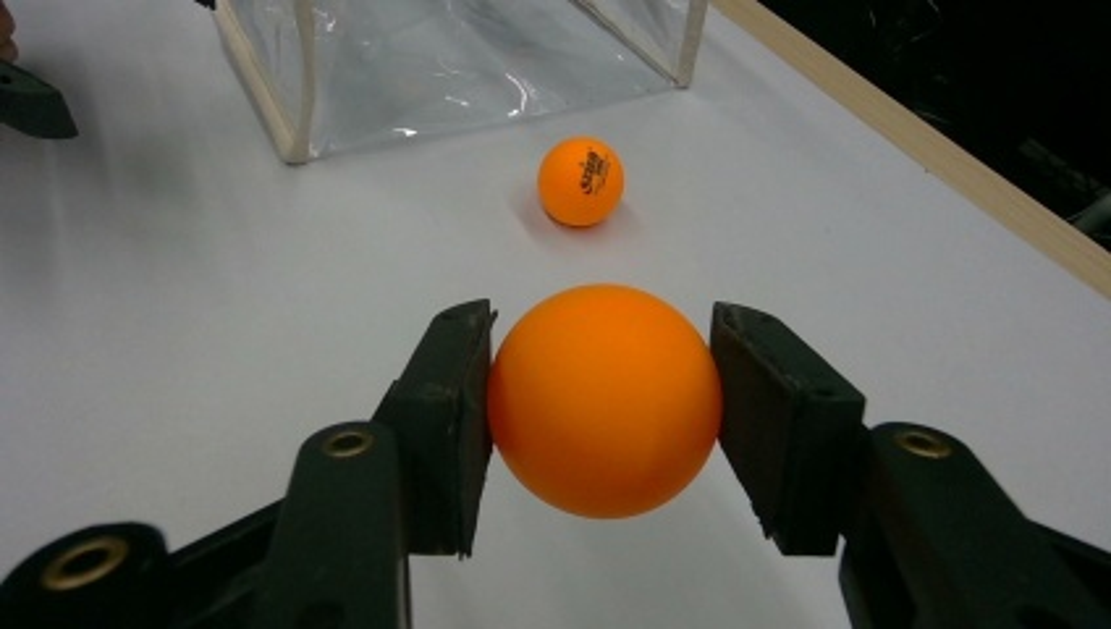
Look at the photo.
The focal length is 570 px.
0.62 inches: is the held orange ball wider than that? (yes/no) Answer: yes
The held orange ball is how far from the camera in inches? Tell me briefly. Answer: Approximately 3.1 inches.
